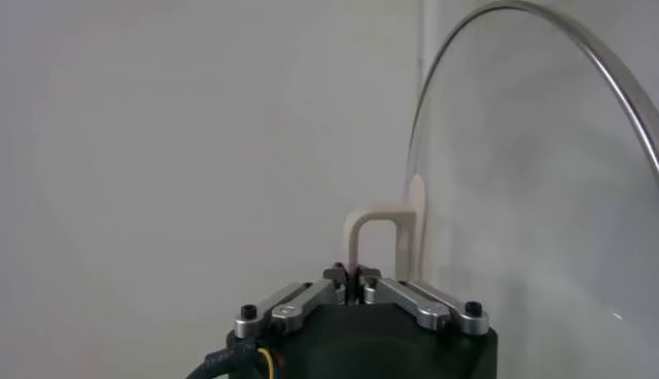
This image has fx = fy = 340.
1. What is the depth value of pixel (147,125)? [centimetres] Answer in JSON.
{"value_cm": 52.2}
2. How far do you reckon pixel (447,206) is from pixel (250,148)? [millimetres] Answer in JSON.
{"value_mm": 304}
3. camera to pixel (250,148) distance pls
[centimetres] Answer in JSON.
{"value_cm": 52.6}
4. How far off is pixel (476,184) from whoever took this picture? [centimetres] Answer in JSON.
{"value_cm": 30.3}
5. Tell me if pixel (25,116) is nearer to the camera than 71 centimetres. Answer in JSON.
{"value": true}
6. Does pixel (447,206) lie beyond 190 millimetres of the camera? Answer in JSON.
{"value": true}
